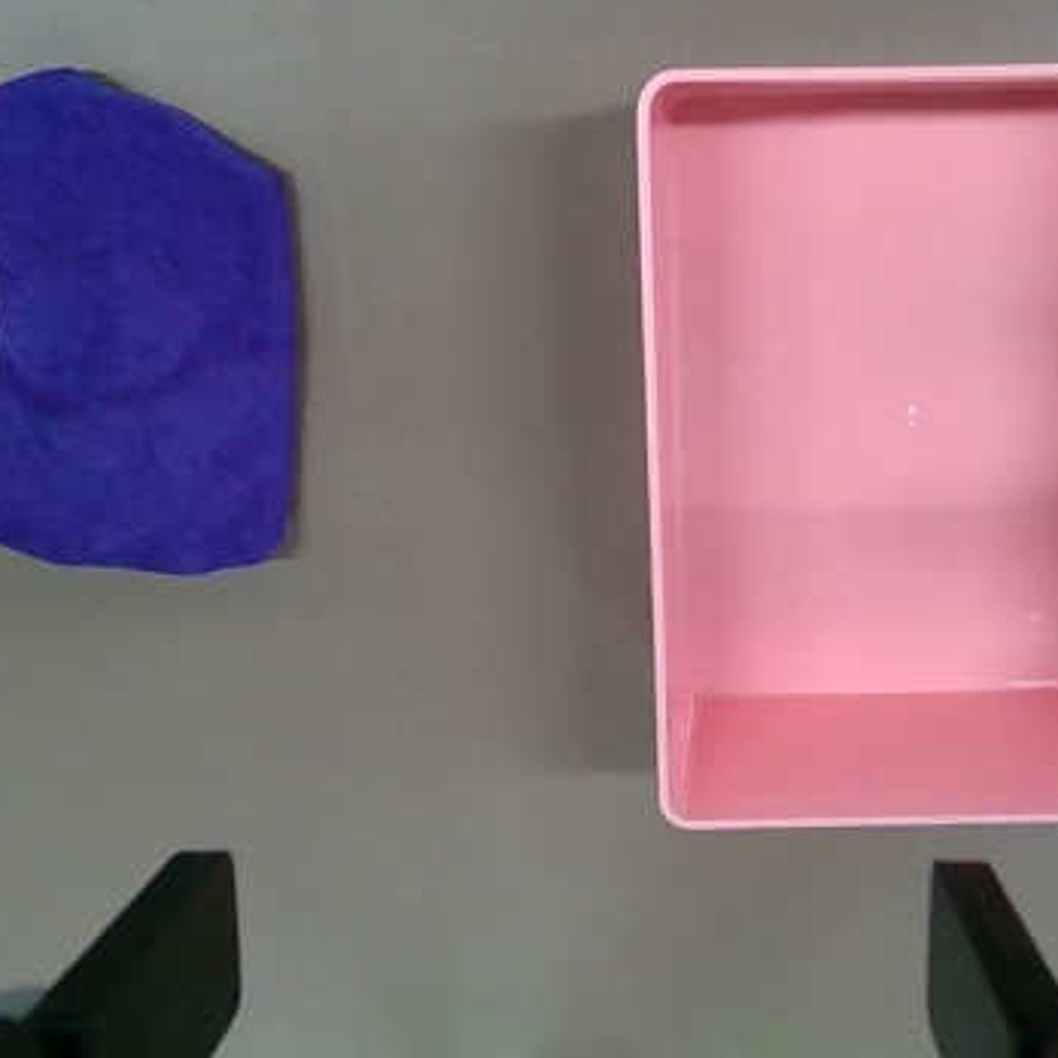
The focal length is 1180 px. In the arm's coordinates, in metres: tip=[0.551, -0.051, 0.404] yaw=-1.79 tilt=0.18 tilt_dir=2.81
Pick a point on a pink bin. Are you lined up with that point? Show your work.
Pink bin: pixel (959, 305)
Where the gripper would land: (652, 382)
Error right in the image ≈ 0.140 m
Error up in the image ≈ 0.012 m
Image right, in the arm's axes = (cos(yaw), sin(yaw)) = (cos(-1.79), sin(-1.79)) = (-0.217, -0.976)
Image up, in the arm's axes = (-sin(yaw), cos(yaw)) = (0.976, -0.217)
Move = error right * image right + error up * image up = 0.140 * (-0.217, -0.976) + 0.012 * (0.976, -0.217) = (-0.019, -0.139) m
New position = tip + move = (0.551, -0.051) + (-0.019, -0.139) = (0.532, -0.190) m
Length of the move = sqrt((-0.019)^2 + (-0.139)^2) = 0.140 m
Lined up (within 0.02 m)? 0.140 >= 0.02, so no
